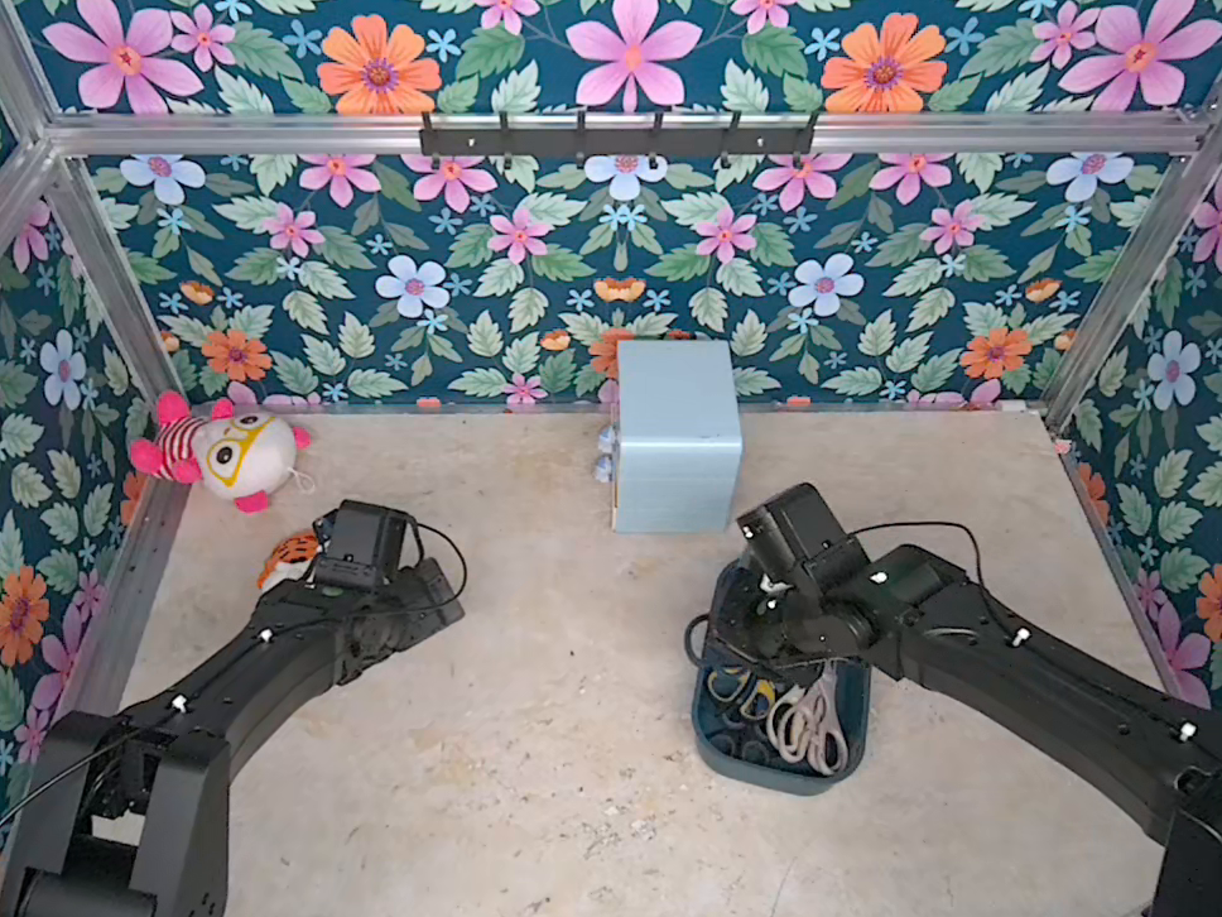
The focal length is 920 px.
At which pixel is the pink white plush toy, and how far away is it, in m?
(245, 457), 1.089 m
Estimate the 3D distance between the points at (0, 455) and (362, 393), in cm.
44.5
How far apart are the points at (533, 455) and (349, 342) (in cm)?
27.8
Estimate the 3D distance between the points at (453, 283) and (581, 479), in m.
0.286
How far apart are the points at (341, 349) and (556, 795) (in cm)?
62.9
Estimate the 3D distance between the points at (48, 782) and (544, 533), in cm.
69.2
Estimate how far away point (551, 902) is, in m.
0.841
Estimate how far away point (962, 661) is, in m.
0.556
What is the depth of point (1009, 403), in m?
1.250
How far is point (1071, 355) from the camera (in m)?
1.188
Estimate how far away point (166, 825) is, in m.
0.456
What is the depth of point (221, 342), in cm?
119.3
